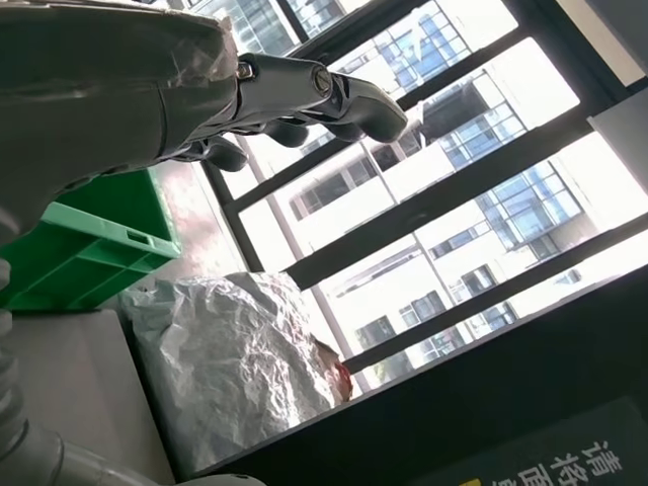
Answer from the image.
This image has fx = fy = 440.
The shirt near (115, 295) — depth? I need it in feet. The camera can't see the shirt from here.
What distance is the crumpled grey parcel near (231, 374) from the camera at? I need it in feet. 1.3 feet
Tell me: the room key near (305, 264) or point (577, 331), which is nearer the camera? I can't find the room key in this picture.
